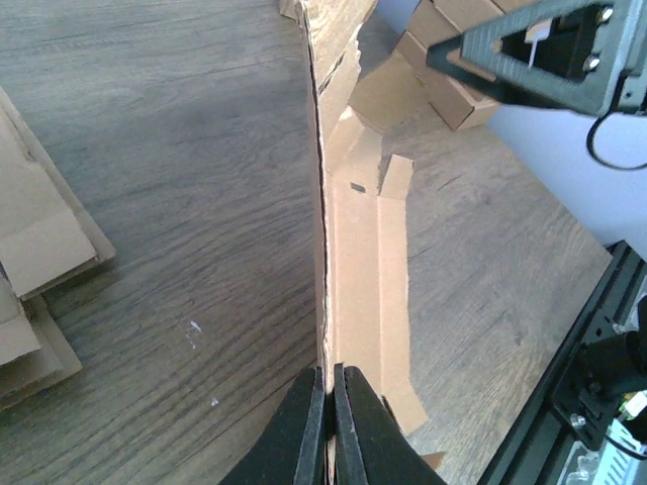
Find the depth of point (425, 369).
About 39.6 cm.
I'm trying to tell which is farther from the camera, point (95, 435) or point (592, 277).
Point (592, 277).
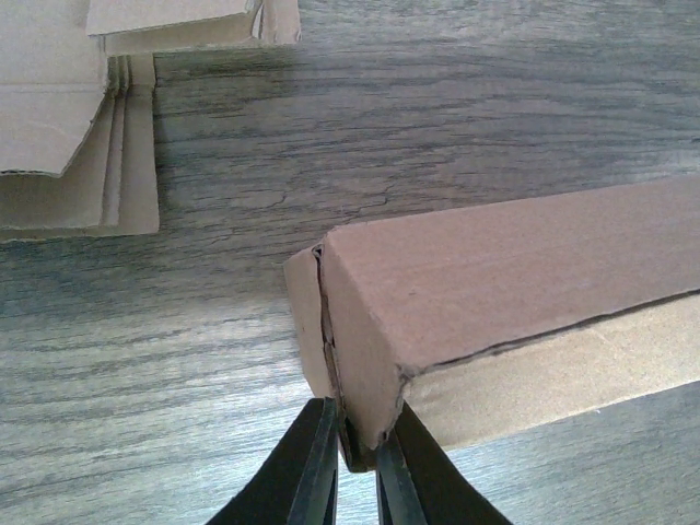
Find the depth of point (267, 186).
About 18.0 cm.
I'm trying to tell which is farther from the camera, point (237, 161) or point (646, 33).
Point (646, 33).
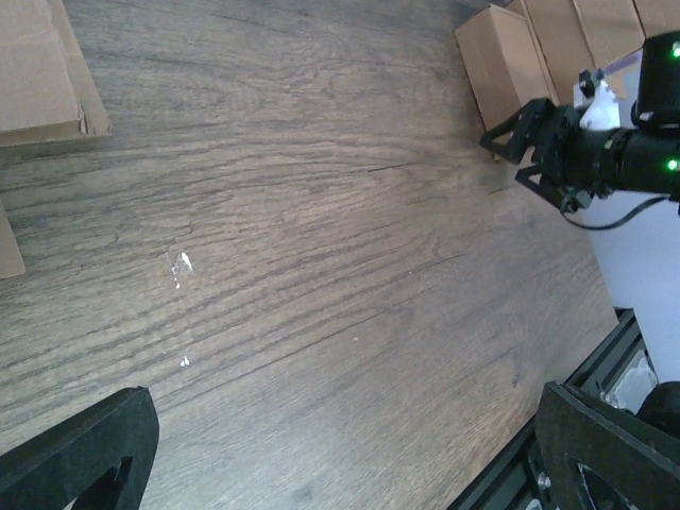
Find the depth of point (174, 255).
About 26.3 cm.
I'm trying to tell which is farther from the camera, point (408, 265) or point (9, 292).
Point (408, 265).
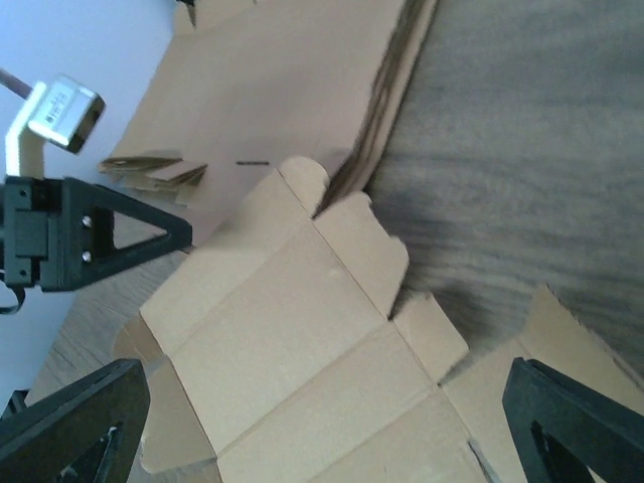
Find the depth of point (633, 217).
About 19.8 cm.
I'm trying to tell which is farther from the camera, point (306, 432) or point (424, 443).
Point (306, 432).
